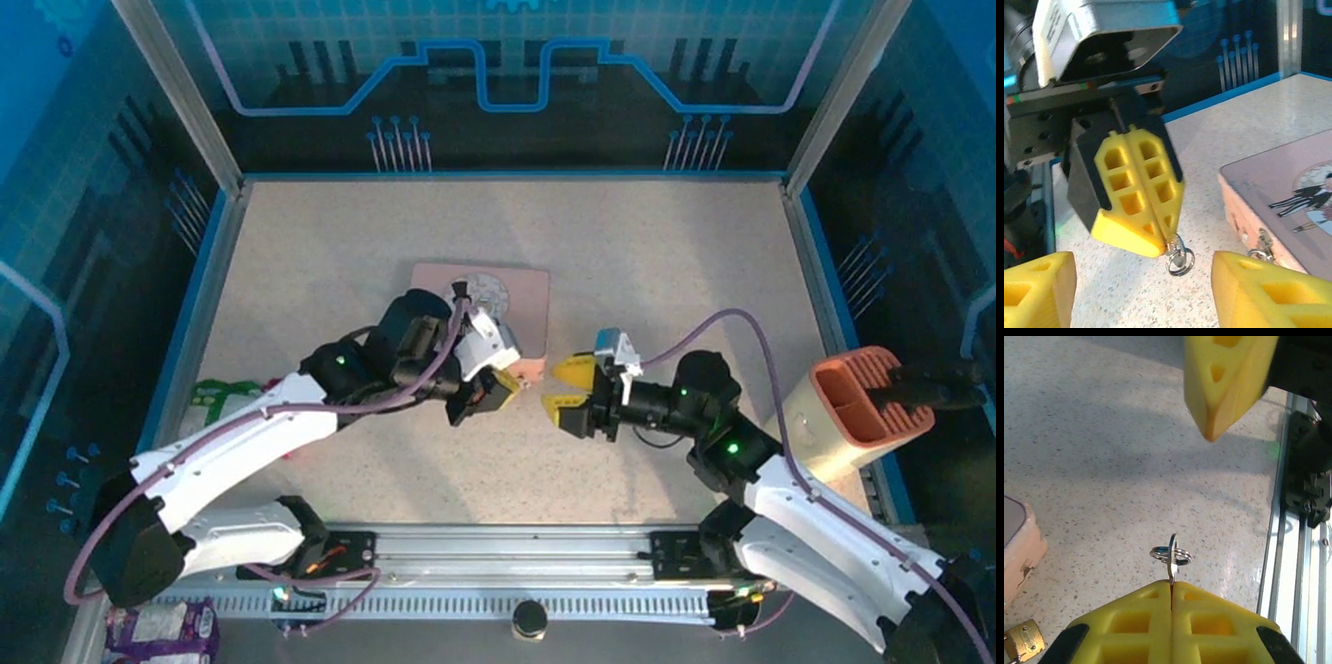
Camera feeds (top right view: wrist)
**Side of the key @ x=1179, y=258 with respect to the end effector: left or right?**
I'm going with right.

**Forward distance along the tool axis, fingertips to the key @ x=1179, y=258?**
Around 36 mm forward.

